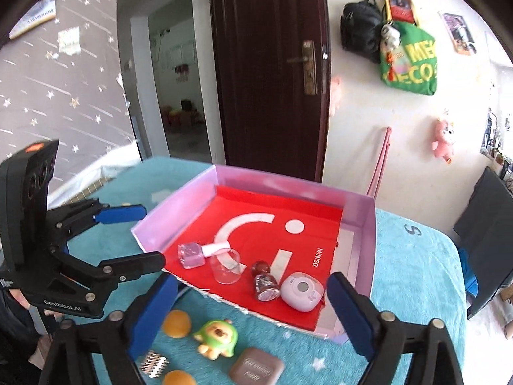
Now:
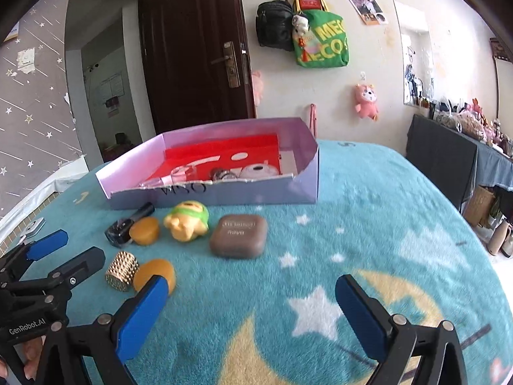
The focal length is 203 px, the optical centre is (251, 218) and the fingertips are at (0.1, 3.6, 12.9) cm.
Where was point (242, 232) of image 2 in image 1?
[258, 378]
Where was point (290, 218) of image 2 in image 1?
[309, 359]
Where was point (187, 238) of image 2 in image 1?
[212, 358]
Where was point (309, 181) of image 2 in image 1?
[339, 339]
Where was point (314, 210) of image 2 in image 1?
[334, 354]
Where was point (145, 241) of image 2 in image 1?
[176, 335]
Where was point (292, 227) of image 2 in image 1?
[305, 371]
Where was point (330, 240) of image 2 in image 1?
out of view
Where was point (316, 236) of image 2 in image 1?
out of view
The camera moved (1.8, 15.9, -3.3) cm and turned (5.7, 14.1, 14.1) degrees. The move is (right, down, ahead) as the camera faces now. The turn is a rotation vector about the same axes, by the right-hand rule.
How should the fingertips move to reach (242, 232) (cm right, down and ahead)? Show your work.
In image 1: (258, 378)
Lens distortion: too large to triangulate
Estimated depth ≈ 17.5 cm
Right of the camera = (x - centre x) * depth / focal length = (242 - 251) * 17.5 / 203 = -0.8 cm
Down from the camera = (y - centre y) * depth / focal length = (232 - 218) * 17.5 / 203 = 1.2 cm
From the fingertips = (right, down, depth) - fingertips = (-0.8, 1.2, 17.5) - (0.1, 3.6, 12.9) = (-0.9, -2.4, 4.6) cm
Between the fingers? no
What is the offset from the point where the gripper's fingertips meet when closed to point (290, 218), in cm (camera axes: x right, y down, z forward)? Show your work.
In image 1: (309, 359)
Lens distortion: too large to triangulate
Estimated depth ≈ 21.2 cm
Right of the camera = (x - centre x) * depth / focal length = (290 - 251) * 21.2 / 203 = 4.1 cm
Down from the camera = (y - centre y) * depth / focal length = (218 - 218) * 21.2 / 203 = 0.0 cm
From the fingertips = (right, down, depth) - fingertips = (4.1, 0.0, 21.2) - (0.1, 3.6, 12.9) = (4.0, -3.6, 8.3) cm
Between the fingers? no
